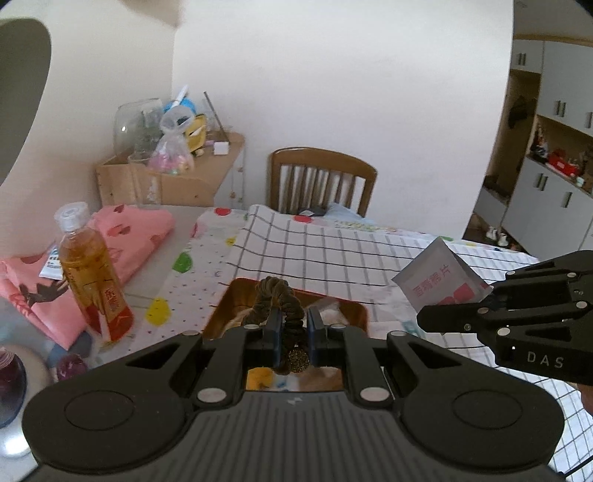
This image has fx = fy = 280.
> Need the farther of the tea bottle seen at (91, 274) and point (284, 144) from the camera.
point (284, 144)
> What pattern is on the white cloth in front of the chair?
It has a grid of thin dark lines.
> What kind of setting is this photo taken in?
Indoors, at a cloth-covered table in a room
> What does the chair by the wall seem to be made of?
Brown wood
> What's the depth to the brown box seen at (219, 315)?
31.6 cm
